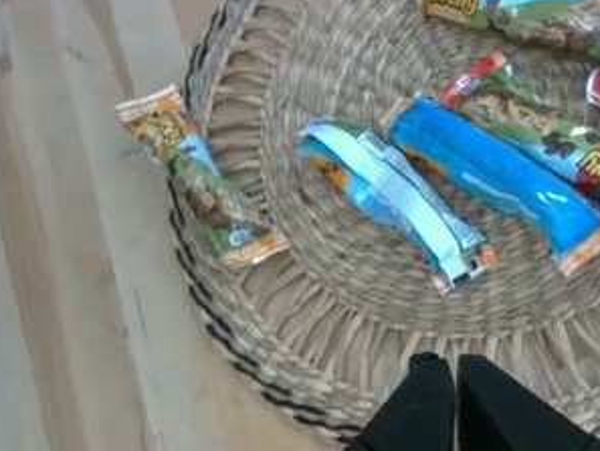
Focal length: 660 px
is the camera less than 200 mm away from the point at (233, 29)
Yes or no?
No
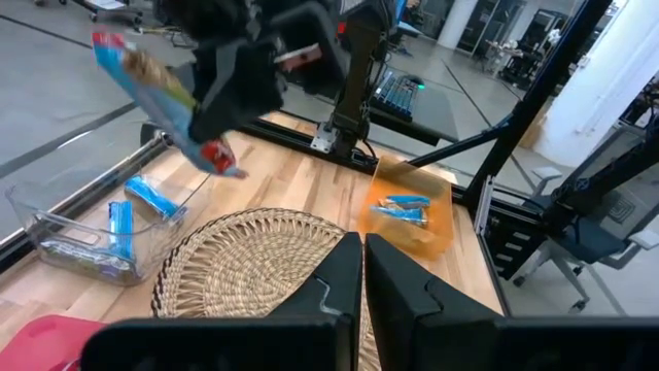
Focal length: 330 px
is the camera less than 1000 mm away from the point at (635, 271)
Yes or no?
No
